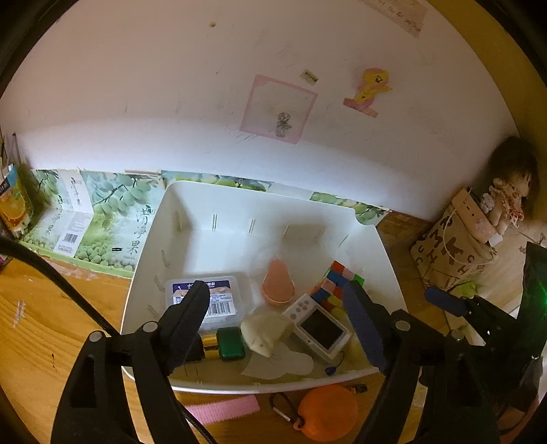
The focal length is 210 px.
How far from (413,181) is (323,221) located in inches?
6.81

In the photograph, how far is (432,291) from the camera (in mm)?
170

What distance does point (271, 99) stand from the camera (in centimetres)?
19.3

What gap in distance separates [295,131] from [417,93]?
0.573ft

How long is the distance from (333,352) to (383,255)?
0.496 ft

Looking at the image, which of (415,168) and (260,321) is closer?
(260,321)

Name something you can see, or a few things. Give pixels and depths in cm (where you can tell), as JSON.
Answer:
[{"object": "clear labelled box", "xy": [219, 294]}, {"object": "wooden bench", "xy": [44, 324]}, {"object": "white bin", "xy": [144, 266], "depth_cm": 17.7}, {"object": "orange pouch", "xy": [325, 415]}, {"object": "green case", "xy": [231, 343], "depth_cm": 18.7}]

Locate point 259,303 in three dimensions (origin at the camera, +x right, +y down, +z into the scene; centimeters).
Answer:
(-1.9, 9.8, 26.4)

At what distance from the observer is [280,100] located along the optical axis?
0.194 m

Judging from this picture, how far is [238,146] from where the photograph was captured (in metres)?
0.231

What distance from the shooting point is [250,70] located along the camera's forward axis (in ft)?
0.545

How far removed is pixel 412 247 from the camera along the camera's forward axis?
16.75 inches

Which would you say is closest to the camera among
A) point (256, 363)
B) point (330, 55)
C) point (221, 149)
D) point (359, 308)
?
point (359, 308)

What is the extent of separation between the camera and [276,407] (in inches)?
6.90

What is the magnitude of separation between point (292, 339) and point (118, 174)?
31.9cm

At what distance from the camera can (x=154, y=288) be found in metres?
0.206

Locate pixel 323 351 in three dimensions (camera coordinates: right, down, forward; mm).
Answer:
(59, 147, 214)

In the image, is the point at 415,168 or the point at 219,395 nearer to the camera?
the point at 219,395
